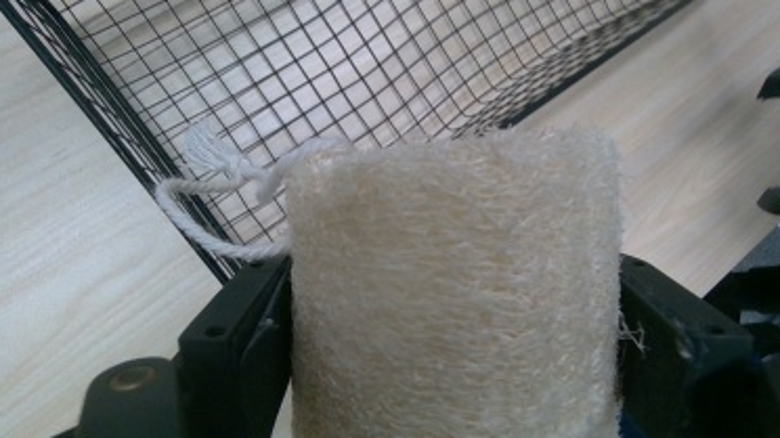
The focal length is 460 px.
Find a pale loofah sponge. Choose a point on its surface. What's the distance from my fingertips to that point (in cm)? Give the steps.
Where the fingertips would meet: pixel (437, 281), depth: about 11.4 cm
Pale loofah sponge: pixel (456, 235), depth: about 6.4 cm
Ahead = object depth - fingertip depth = 6.4 - 11.4 = -5.0 cm
Right of the fingertips: about -0.2 cm
Down from the fingertips: about -1.0 cm
Distance = sqrt(ahead^2 + right^2 + down^2) = sqrt((-5.0)^2 + (-0.2)^2 + (-1.0)^2) = 5.1 cm
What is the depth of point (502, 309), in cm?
6.5
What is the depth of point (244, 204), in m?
0.231
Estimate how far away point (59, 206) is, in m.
0.208
